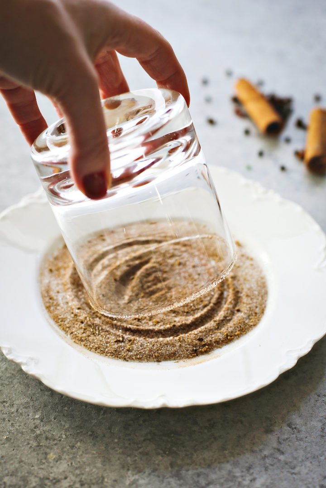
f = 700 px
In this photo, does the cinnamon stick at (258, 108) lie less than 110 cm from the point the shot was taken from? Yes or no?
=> Yes.
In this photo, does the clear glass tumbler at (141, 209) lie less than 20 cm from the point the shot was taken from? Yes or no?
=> No.
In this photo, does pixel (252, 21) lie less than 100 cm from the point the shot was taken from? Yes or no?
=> Yes.
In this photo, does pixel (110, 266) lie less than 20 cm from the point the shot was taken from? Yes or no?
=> No.
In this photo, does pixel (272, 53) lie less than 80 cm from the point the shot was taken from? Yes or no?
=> Yes.
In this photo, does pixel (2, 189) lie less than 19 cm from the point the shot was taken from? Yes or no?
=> No.
